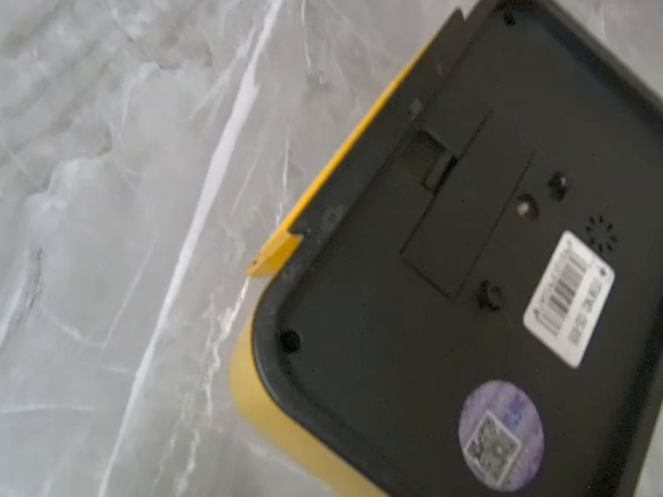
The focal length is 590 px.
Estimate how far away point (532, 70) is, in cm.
18.7
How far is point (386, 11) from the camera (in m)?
0.219
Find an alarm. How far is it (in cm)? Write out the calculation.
Position in the image: (400, 360)
Endpoints: (336, 162), (659, 408)
Apparent size = sqrt((659 - 336)**2 + (408 - 162)**2) = 406 px
True size ~ 10.3 cm
Distance = focal length * true size / apparent size = 590 * 10.3 / 406 = 15.0 cm
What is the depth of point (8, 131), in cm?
15.8
